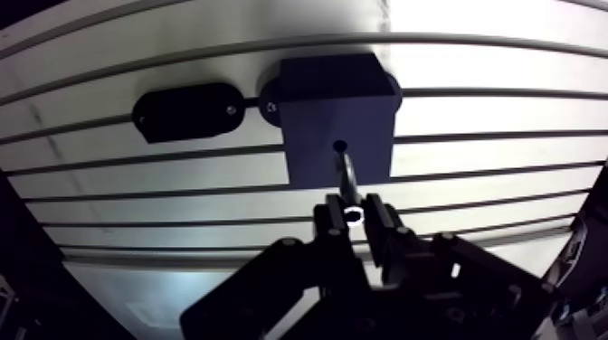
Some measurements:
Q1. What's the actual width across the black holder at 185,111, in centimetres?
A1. 4.5 centimetres

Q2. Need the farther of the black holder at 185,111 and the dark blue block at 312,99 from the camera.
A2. the black holder

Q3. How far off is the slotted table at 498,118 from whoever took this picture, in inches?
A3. 11.4 inches

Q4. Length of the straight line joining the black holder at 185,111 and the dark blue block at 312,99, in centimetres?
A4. 12.2 centimetres

